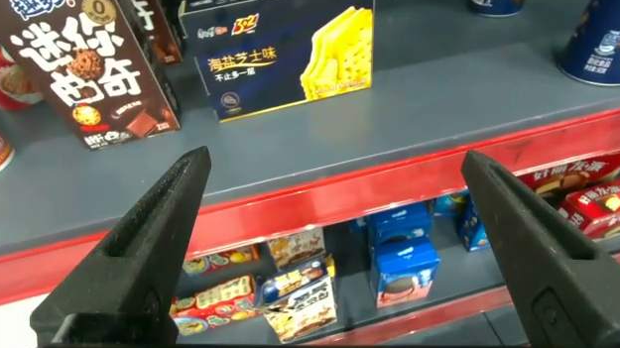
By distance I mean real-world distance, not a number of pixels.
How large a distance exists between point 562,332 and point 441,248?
62.7 cm

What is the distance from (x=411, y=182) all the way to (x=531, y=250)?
18.9 cm

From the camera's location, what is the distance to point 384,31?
419 millimetres

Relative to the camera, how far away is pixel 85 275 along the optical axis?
7.2 cm

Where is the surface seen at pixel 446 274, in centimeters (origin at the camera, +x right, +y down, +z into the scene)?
(26.3, 19.2, 61.8)

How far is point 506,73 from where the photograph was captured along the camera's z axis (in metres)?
0.332

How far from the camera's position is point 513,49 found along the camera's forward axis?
364 millimetres

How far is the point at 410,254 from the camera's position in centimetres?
51.6

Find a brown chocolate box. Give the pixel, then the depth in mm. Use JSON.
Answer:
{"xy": [87, 69], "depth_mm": 256}

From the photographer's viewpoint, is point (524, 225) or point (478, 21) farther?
point (478, 21)

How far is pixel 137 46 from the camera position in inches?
10.05

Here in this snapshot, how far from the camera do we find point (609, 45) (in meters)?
0.281

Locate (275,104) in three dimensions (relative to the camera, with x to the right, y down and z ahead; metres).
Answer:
(-0.034, -0.068, 0.318)

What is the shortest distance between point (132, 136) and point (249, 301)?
350 millimetres

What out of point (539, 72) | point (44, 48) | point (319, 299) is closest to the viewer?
point (44, 48)

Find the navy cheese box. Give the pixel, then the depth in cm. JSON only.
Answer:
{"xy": [286, 55], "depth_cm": 28.8}

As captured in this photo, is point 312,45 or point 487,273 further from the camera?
point 487,273

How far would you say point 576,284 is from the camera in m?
0.071

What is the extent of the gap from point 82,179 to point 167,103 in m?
0.099
